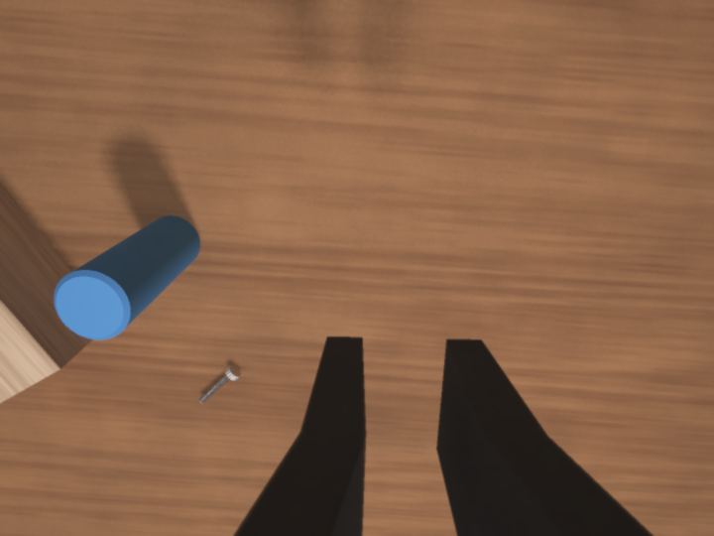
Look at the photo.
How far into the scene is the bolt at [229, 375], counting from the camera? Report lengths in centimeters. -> 23.7 centimetres
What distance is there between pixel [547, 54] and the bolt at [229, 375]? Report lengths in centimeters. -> 19.4 centimetres
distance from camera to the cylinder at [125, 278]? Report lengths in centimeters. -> 15.7 centimetres
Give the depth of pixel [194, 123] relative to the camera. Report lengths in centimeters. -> 20.5 centimetres
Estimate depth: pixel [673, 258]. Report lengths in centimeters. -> 22.1 centimetres
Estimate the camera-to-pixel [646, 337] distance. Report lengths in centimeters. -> 23.4 centimetres
